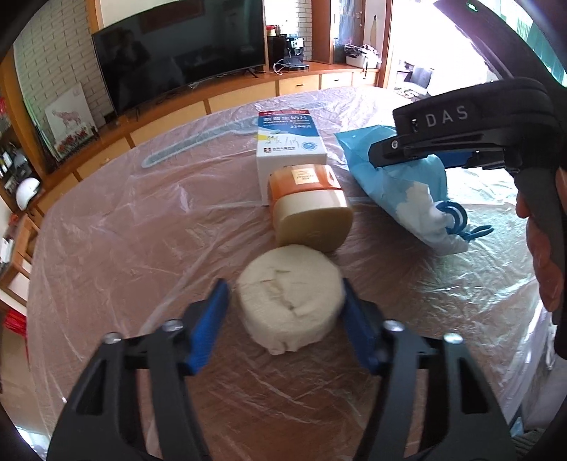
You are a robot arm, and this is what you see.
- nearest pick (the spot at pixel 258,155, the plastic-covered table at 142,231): the spot at pixel 258,155
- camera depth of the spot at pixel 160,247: 14.3 centimeters
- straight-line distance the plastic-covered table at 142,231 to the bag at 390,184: 18.3 centimeters
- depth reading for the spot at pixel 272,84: 138.3 centimeters
